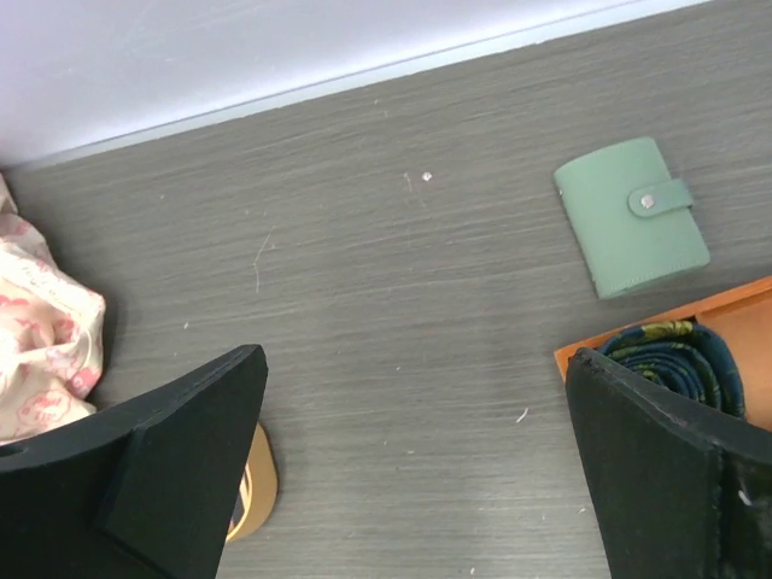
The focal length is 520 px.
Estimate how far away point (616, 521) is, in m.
0.11
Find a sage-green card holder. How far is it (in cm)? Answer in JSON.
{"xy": [629, 204], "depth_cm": 35.9}
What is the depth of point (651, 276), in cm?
34.7
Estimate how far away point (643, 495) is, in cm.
9.9
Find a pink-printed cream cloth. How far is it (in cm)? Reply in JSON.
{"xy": [7, 316], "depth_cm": 48.0}
